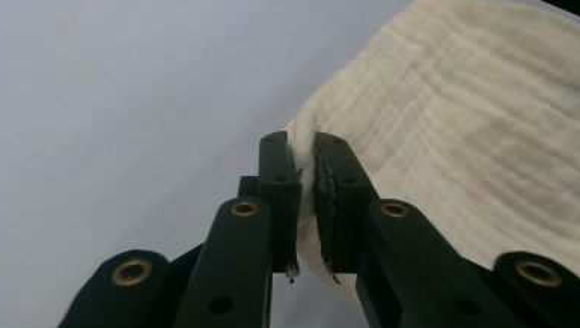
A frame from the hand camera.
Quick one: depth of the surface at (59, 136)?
Around 7 inches

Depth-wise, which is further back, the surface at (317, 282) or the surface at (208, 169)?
The surface at (208, 169)

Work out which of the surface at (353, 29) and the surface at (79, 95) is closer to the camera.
The surface at (79, 95)

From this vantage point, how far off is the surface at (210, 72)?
Around 8 inches

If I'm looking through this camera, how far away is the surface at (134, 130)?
Around 7 inches

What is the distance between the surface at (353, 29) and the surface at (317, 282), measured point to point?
Around 7 inches

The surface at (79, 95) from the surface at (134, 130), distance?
Around 2 inches

